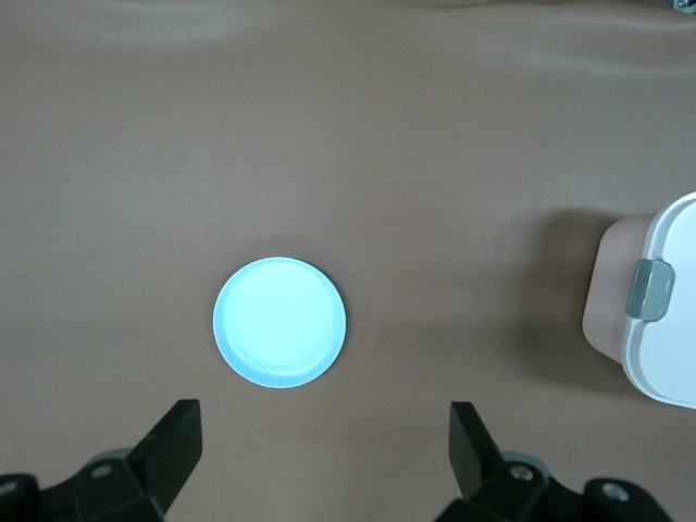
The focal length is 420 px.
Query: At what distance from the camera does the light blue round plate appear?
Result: Approximately 0.606m.
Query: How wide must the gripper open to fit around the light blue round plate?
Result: About 0.186m, judging by the image.
